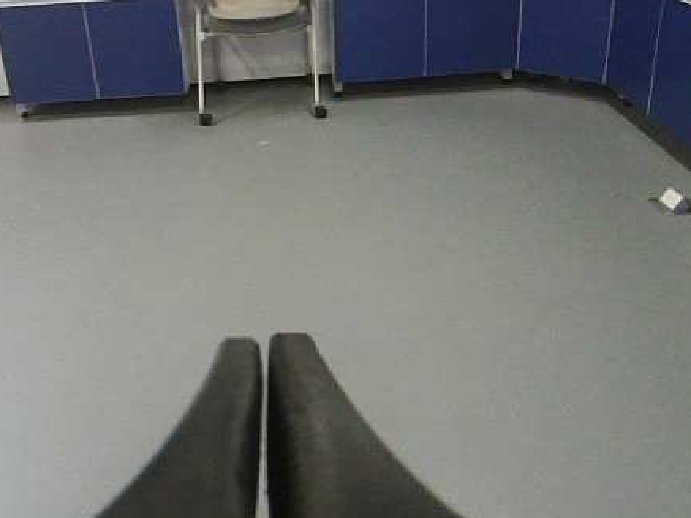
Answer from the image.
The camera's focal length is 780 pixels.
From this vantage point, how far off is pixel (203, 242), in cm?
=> Looks like 225.7 centimetres.
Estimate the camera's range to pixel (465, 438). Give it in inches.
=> Depth: 60.9 inches.
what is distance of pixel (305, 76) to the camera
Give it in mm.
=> It's about 3715 millimetres away.
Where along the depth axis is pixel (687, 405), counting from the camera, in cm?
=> It's about 163.3 centimetres away.
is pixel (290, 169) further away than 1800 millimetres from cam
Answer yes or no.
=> Yes.
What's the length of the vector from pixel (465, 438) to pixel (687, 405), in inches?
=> Roughly 17.6 inches in a straight line.
